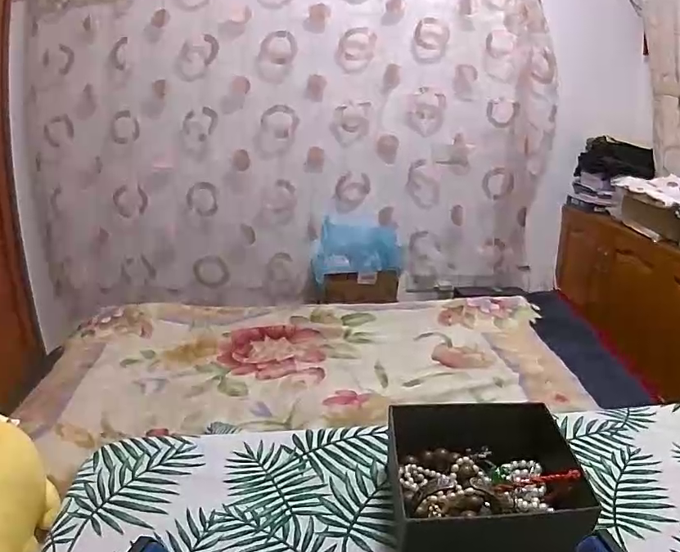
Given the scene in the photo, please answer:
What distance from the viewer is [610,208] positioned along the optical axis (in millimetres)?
1957

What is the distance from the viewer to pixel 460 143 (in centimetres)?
212.5

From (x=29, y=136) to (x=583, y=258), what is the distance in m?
2.52

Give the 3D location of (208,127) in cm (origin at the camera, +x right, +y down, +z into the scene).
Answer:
(-54.4, -64.1, 200.2)

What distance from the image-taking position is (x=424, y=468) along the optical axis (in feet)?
1.21

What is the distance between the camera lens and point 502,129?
210.7 centimetres

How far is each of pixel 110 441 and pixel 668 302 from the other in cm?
175.6

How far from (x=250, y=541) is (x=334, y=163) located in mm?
1937

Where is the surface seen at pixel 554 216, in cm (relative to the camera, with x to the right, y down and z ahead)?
(101.4, -32.6, 227.3)

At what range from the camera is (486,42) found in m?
2.01

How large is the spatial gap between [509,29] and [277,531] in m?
2.27

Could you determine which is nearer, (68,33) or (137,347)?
(137,347)

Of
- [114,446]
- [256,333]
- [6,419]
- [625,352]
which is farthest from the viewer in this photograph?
[625,352]

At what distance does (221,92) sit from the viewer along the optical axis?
1973 mm

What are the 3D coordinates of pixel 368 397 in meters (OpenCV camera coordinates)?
(0.059, 0.248, 1.013)

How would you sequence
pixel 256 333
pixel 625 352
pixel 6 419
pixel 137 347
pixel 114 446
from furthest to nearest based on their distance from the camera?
1. pixel 625 352
2. pixel 256 333
3. pixel 137 347
4. pixel 6 419
5. pixel 114 446

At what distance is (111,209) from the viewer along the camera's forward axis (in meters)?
2.03

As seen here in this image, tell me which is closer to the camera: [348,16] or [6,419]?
[6,419]

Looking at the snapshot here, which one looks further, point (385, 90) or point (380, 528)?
point (385, 90)

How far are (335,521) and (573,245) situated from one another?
2176 mm

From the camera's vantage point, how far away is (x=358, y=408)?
0.96 meters

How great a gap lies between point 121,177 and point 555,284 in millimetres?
2071

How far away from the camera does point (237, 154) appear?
204.9cm
